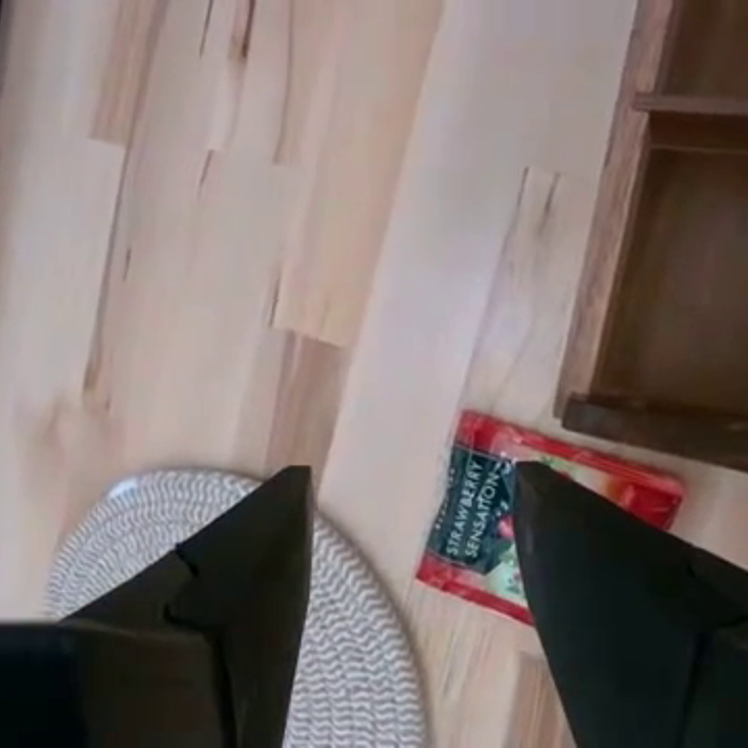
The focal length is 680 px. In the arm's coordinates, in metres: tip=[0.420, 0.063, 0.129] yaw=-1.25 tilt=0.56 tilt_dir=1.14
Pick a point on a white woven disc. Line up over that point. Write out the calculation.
White woven disc: at (358, 686)
Where the gripper would land: (546, 444)
Error right in the picture ≈ -0.072 m
Error up in the picture ≈ -0.095 m
Picture right, in the arm's axes = (cos(yaw), sin(yaw)) = (cos(-1.25), sin(-1.25)) = (0.315, -0.949)
Picture up, in the arm's axes = (-sin(yaw), cos(yaw)) = (0.949, 0.315)
Move = error right · picture right + error up · picture up = -0.072 · (0.315, -0.949) + (-0.095) · (0.949, 0.315) = (-0.113, 0.038) m
Goal = tip + move = (0.420, 0.063) + (-0.113, 0.038) = (0.307, 0.101) m
Length of the move = √((-0.113)² + 0.038²) = 0.119 m
Lined up to begin with (within 0.02 m)? 0.119 ≥ 0.02, so no
